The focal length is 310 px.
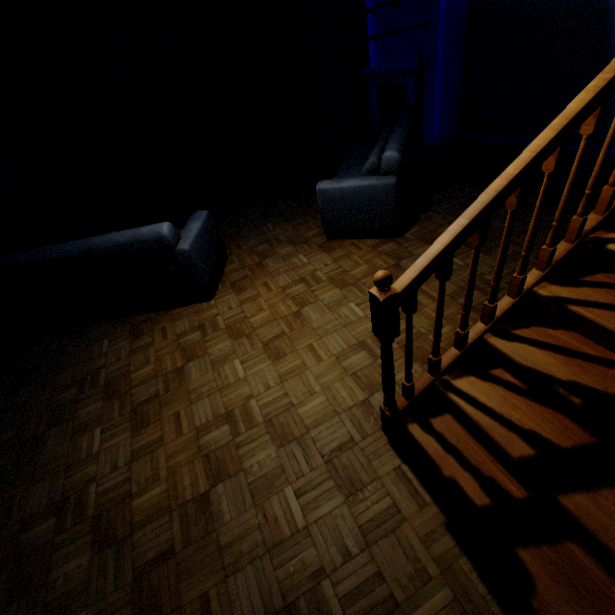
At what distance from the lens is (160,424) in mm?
2498

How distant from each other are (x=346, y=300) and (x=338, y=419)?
132 cm

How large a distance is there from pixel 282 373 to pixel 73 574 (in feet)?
5.74

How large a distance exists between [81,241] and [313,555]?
3.45 m

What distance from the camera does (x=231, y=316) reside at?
11.1 feet

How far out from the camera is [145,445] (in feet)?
7.80

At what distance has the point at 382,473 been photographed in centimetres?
189

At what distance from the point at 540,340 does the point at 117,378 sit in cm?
345

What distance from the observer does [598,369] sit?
1.54 metres

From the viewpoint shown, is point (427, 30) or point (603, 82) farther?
point (427, 30)

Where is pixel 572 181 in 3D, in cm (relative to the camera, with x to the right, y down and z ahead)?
(124, -59, 144)

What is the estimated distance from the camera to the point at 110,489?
2.17 metres

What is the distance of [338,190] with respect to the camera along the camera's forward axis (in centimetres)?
363

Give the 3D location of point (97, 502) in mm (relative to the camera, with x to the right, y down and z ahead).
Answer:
(-1448, 1342, 2121)

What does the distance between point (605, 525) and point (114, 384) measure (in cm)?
350

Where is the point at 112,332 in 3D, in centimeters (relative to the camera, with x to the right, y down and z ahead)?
(-228, 29, 361)

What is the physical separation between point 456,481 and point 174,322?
3069 mm

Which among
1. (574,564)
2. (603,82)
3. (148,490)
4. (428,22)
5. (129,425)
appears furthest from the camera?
(428,22)

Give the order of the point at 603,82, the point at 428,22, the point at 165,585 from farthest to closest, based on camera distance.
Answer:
1. the point at 428,22
2. the point at 165,585
3. the point at 603,82

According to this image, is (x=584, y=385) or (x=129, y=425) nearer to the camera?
(x=584, y=385)

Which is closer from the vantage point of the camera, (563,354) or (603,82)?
(603,82)

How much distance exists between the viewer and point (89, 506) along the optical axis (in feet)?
6.91

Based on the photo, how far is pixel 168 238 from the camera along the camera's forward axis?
10.1ft
